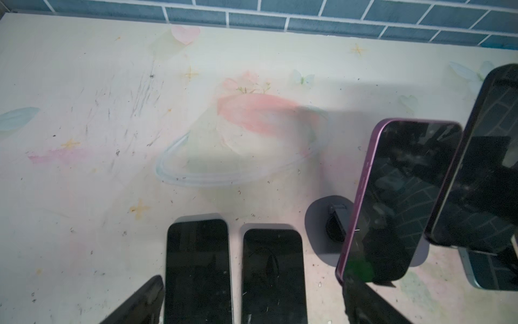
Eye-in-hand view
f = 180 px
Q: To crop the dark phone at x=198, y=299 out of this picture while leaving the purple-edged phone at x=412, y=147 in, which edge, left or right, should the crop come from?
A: left
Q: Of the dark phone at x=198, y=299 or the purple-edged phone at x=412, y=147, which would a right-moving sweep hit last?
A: the purple-edged phone
